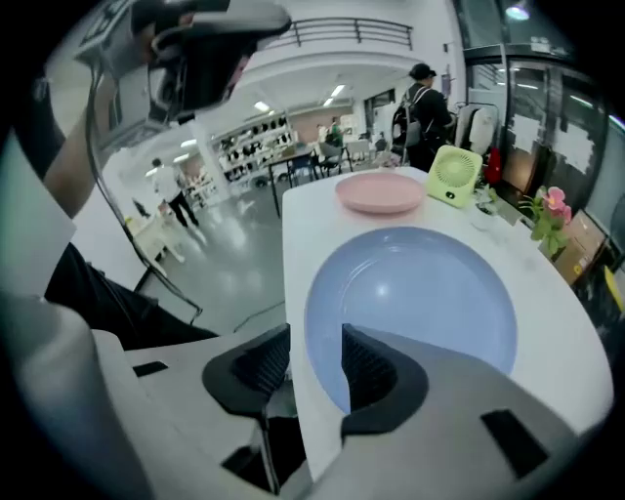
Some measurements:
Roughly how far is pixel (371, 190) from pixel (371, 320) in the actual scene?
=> Close to 37.5cm.
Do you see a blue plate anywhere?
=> Yep.
